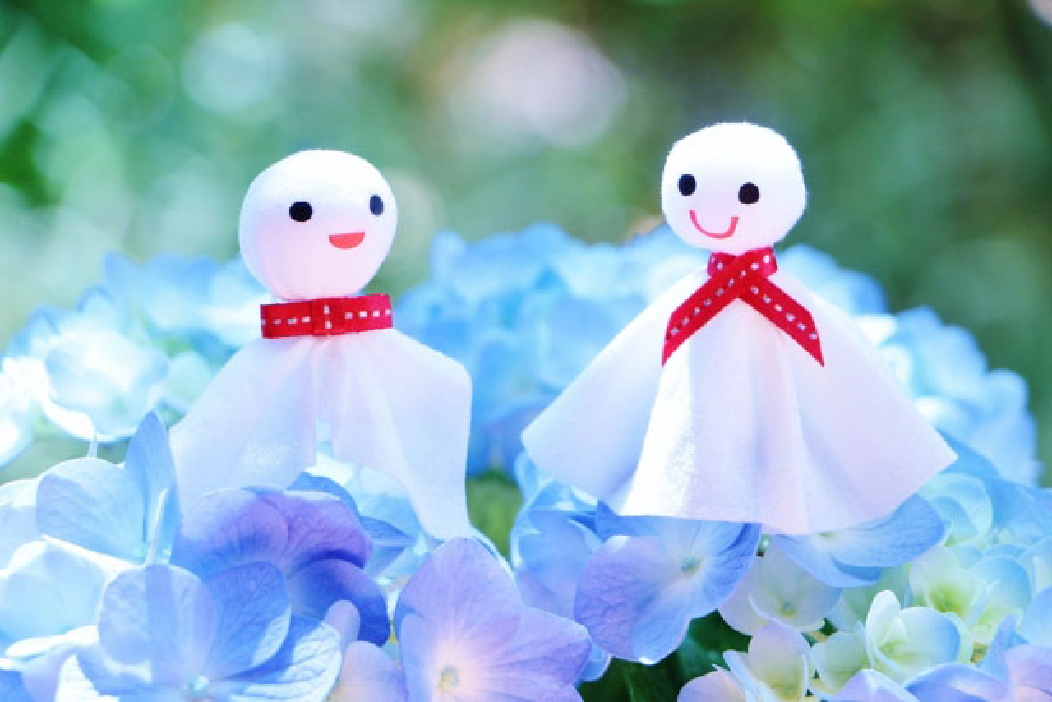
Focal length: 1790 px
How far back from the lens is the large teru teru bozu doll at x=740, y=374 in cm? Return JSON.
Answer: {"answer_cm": 35.4}
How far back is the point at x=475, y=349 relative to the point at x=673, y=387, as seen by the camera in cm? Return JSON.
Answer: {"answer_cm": 10.2}
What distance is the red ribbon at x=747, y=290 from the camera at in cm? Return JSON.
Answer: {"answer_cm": 36.0}
